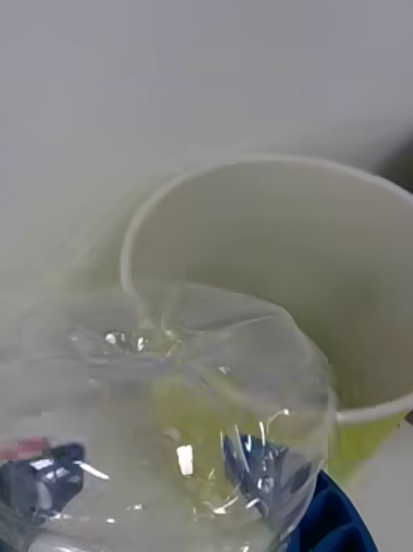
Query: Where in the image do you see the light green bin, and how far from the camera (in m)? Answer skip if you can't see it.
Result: (303, 284), 0.467 m
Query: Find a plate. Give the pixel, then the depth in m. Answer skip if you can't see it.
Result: skip
